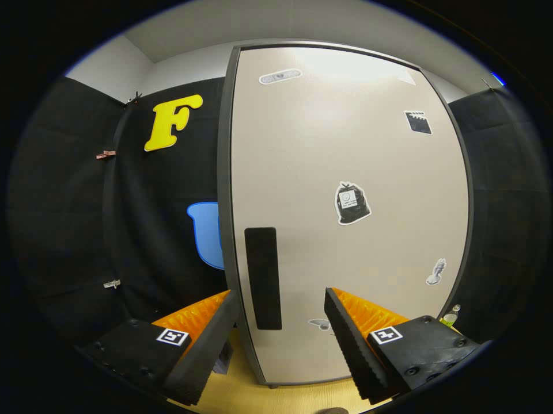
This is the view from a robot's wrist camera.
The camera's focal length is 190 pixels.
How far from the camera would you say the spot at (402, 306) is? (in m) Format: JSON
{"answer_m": 0.197}
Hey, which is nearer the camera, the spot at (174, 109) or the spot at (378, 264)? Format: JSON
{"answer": "spot at (378, 264)"}
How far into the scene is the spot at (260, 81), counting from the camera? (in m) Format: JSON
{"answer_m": 0.218}
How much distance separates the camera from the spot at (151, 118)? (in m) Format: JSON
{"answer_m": 0.720}
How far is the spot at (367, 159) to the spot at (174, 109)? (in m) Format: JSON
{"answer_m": 0.950}
